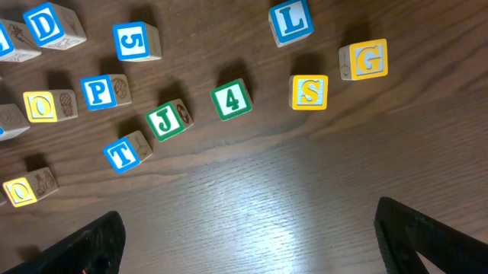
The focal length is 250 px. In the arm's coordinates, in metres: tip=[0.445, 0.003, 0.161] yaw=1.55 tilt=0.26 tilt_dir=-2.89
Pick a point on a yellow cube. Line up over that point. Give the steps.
Yellow cube: at (363, 56)
Where the gripper would land: (254, 140)
Offset right in the image ≈ 0.091 m
Offset up in the image ≈ 0.080 m
Image right, in the arm's axes = (cos(yaw), sin(yaw)) = (cos(1.55), sin(1.55)) = (0.021, 1.000)
Image up, in the arm's axes = (-sin(yaw), cos(yaw)) = (-1.000, 0.021)
Move = offset right × image right + offset up × image up = 0.091 × (0.021, 1.000) + 0.080 × (-1.000, 0.021) = (-0.078, 0.093) m
New position = tip + move = (0.445, 0.003) + (-0.078, 0.093) = (0.367, 0.096) m
Length of the move = √((-0.078)² + 0.093²) = 0.121 m
Lined up already (within 0.02 m)? 0.121 ≥ 0.02, so no
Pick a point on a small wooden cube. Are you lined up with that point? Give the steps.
Small wooden cube: at (29, 189)
Where the gripper would land: (254, 140)
Offset right in the image ≈ -0.237 m
Offset up in the image ≈ -0.051 m
Image right, in the arm's axes = (cos(yaw), sin(yaw)) = (cos(1.55), sin(1.55)) = (0.021, 1.000)
Image up, in the arm's axes = (-sin(yaw), cos(yaw)) = (-1.000, 0.021)
Move = offset right × image right + offset up × image up = -0.237 × (0.021, 1.000) + (-0.051) × (-1.000, 0.021) = (0.046, -0.238) m
New position = tip + move = (0.445, 0.003) + (0.046, -0.238) = (0.491, -0.235) m
Length of the move = √(0.046² + (-0.238)²) = 0.242 m
Lined up (within 0.02 m)? 0.242 ≥ 0.02, so no
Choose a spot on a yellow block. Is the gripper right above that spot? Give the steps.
Yellow block: at (38, 99)
Where the gripper would land: (254, 140)
Offset right in the image ≈ -0.207 m
Offset up in the image ≈ 0.044 m
Image right, in the arm's axes = (cos(yaw), sin(yaw)) = (cos(1.55), sin(1.55)) = (0.021, 1.000)
Image up, in the arm's axes = (-sin(yaw), cos(yaw)) = (-1.000, 0.021)
Move = offset right × image right + offset up × image up = -0.207 × (0.021, 1.000) + 0.044 × (-1.000, 0.021) = (-0.048, -0.206) m
New position = tip + move = (0.445, 0.003) + (-0.048, -0.206) = (0.397, -0.203) m
Length of the move = √((-0.048)² + (-0.206)²) = 0.212 m
Lined up (within 0.02 m)? 0.212 ≥ 0.02, so no
